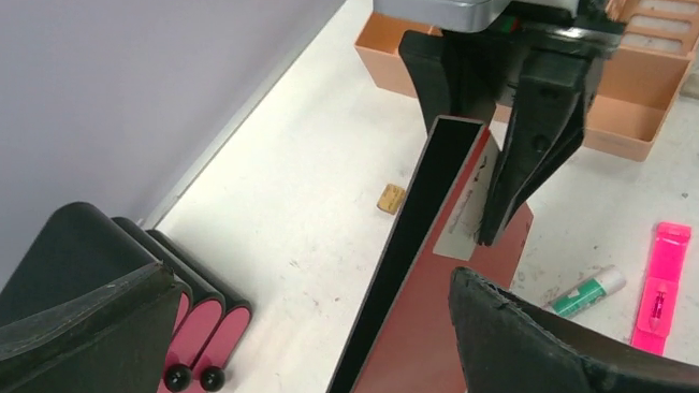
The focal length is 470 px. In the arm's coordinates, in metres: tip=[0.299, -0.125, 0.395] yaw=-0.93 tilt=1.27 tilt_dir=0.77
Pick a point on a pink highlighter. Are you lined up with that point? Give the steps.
Pink highlighter: pixel (674, 234)
Spot straight below the gripper: (374, 308)
Offset right in the image ≈ 0.202 m
Offset up in the image ≈ 0.105 m
Image right, in the arm's axes = (cos(yaw), sin(yaw)) = (cos(-0.93), sin(-0.93)) = (0.598, -0.802)
Image up, in the arm's axes = (-sin(yaw), cos(yaw)) = (0.802, 0.598)
Move = offset right × image right + offset up × image up = 0.202 × (0.598, -0.802) + 0.105 × (0.802, 0.598) = (0.205, -0.099) m
Target = tip + move = (0.299, -0.125) + (0.205, -0.099) = (0.504, -0.224) m
Length of the move = √(0.205² + (-0.099)²) = 0.228 m
Lined up (within 0.02 m)? 0.228 ≥ 0.02, so no
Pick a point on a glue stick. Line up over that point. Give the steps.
Glue stick: pixel (598, 286)
Spot straight below the gripper: (374, 308)
Offset right in the image ≈ 0.130 m
Offset up in the image ≈ 0.061 m
Image right, in the arm's axes = (cos(yaw), sin(yaw)) = (cos(-0.93), sin(-0.93)) = (0.598, -0.802)
Image up, in the arm's axes = (-sin(yaw), cos(yaw)) = (0.802, 0.598)
Move = offset right × image right + offset up × image up = 0.130 × (0.598, -0.802) + 0.061 × (0.802, 0.598) = (0.127, -0.068) m
Target = tip + move = (0.299, -0.125) + (0.127, -0.068) = (0.426, -0.193) m
Length of the move = √(0.127² + (-0.068)²) = 0.144 m
Already lined up (within 0.02 m)? 0.144 ≥ 0.02, so no
